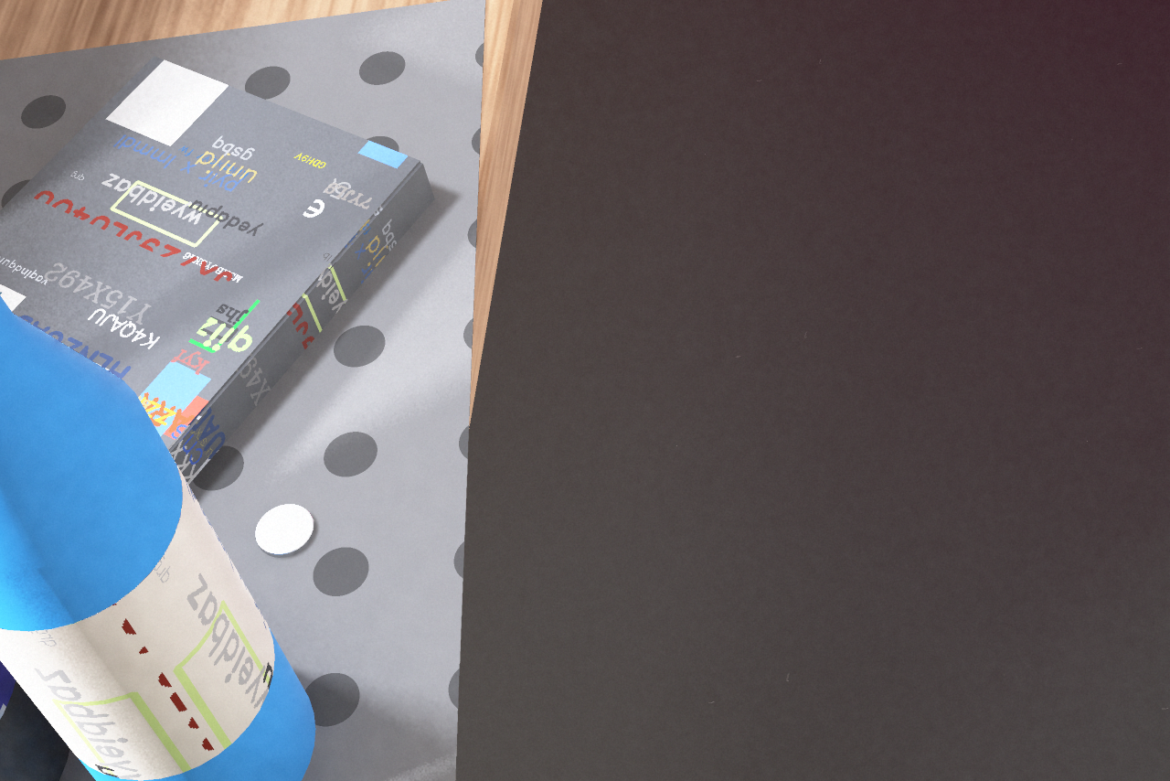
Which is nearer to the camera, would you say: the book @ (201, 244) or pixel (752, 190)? the book @ (201, 244)
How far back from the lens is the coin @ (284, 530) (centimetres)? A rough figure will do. About 61 cm.
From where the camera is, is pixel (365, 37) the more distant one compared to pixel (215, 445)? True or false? true
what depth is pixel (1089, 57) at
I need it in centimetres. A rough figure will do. Somewhere near 192 cm.
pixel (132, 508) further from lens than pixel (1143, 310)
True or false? false
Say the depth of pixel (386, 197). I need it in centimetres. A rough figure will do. 66 cm, roughly.
